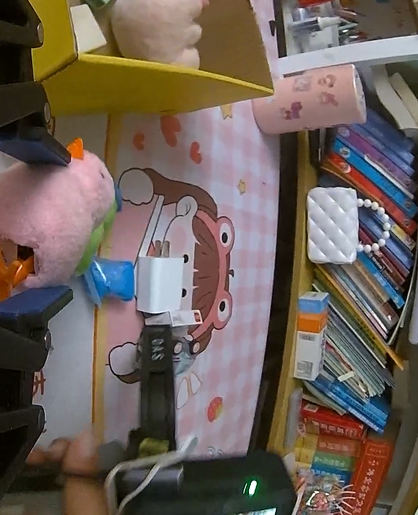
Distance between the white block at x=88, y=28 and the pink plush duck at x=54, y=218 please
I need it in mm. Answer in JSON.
{"estimate_mm": 201}
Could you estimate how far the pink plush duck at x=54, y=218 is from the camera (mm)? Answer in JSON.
{"estimate_mm": 127}
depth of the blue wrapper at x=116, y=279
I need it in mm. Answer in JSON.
{"estimate_mm": 290}
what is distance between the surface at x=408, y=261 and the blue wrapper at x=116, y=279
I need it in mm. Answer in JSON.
{"estimate_mm": 513}
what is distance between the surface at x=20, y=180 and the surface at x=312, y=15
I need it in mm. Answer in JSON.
{"estimate_mm": 824}
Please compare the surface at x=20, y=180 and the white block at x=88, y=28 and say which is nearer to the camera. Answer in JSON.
{"estimate": "surface at x=20, y=180"}
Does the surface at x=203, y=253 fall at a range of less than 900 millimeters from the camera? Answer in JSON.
{"estimate": true}
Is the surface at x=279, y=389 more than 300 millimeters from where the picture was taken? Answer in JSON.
{"estimate": true}
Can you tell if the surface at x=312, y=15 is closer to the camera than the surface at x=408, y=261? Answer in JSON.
{"estimate": false}
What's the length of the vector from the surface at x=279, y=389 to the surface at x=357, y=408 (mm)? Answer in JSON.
{"estimate_mm": 162}
